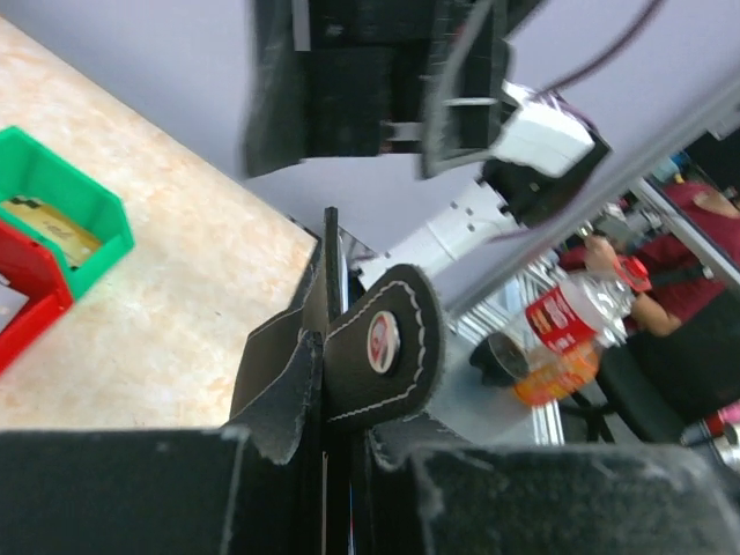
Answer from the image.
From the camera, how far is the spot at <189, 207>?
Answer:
754 mm
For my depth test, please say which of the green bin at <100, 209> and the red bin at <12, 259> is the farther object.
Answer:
the green bin
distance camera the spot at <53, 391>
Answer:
471 mm
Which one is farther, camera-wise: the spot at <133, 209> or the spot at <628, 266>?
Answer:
the spot at <628, 266>
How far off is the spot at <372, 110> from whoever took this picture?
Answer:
234 mm
